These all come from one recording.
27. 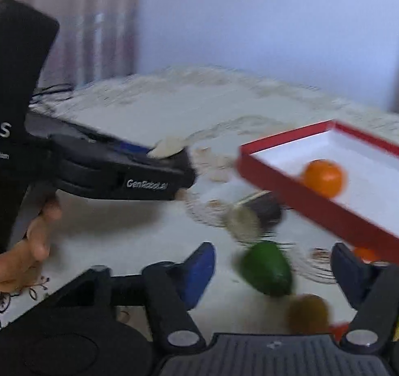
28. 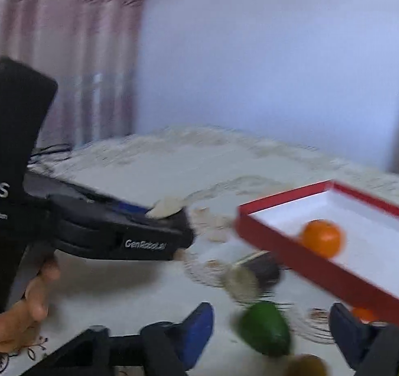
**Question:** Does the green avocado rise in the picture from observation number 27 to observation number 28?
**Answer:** no

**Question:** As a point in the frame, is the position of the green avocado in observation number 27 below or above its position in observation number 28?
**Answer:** above

